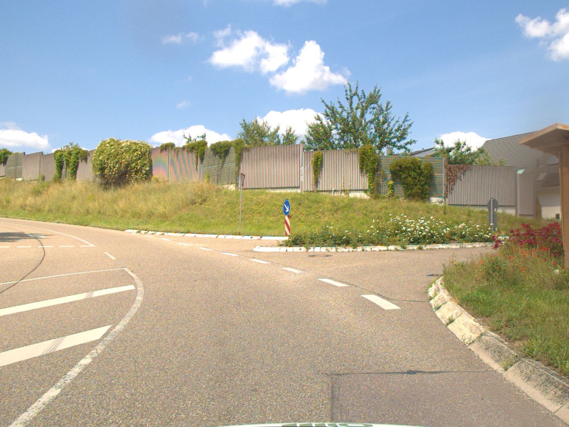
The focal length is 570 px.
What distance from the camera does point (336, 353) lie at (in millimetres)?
6046

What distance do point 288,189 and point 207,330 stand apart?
110ft

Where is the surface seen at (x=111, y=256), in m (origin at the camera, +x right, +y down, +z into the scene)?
(-5.94, 1.40, 19.89)

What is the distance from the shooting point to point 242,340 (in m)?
6.78

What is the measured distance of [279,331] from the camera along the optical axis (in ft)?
23.7

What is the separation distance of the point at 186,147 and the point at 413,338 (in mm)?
42640

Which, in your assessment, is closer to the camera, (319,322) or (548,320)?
(548,320)

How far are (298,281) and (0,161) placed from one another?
7808cm

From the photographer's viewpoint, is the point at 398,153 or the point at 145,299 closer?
the point at 145,299

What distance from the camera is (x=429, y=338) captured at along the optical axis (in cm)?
667

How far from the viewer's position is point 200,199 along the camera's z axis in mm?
40982

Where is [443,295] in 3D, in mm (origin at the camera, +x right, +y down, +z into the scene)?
(2488, 1222, 8941)

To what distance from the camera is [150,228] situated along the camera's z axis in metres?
35.2

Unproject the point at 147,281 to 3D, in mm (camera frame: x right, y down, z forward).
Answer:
(-3053, 1449, 12883)

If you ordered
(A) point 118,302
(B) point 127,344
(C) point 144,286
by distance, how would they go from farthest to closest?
(C) point 144,286, (A) point 118,302, (B) point 127,344

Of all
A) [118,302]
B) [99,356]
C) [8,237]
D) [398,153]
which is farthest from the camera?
[398,153]

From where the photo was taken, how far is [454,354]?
6.07m

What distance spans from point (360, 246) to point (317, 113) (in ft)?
71.3

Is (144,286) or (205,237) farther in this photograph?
(205,237)

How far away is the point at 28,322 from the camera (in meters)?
8.27

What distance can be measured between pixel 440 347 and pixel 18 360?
445 cm

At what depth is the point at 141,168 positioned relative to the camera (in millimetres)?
51601

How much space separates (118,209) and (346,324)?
136ft
